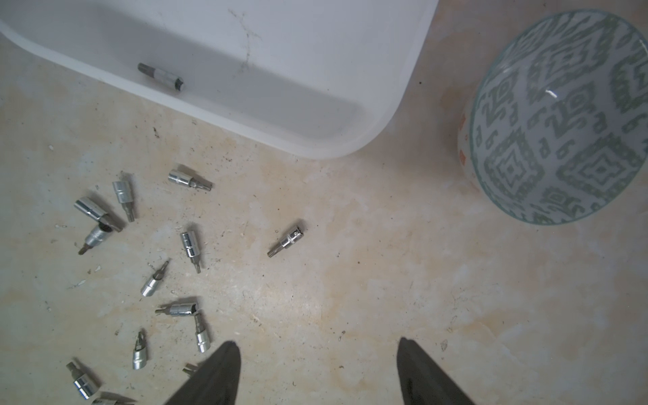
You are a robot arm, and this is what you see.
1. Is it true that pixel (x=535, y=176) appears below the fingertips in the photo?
No.
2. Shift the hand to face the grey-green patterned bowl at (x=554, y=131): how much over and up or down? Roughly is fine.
Go 183 millimeters to the right and 62 millimeters up.
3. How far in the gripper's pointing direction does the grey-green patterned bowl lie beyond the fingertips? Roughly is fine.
Roughly 126 millimeters.
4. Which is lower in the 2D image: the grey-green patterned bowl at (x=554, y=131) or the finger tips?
In the 2D image, the finger tips appear lower than the grey-green patterned bowl at (x=554, y=131).
